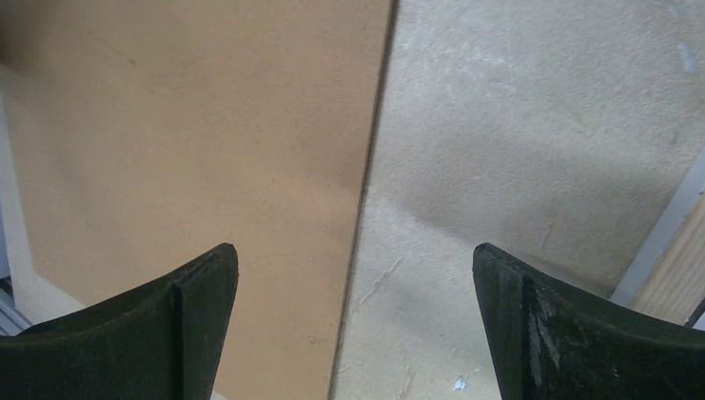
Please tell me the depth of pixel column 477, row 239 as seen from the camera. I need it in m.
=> 0.163 m
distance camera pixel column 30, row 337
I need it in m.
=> 0.066 m
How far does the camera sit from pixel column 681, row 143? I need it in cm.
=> 12.3 cm
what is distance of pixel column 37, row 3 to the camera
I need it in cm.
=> 26.3 cm
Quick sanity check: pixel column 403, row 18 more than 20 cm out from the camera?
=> no
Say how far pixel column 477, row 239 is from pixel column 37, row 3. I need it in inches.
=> 11.8 in
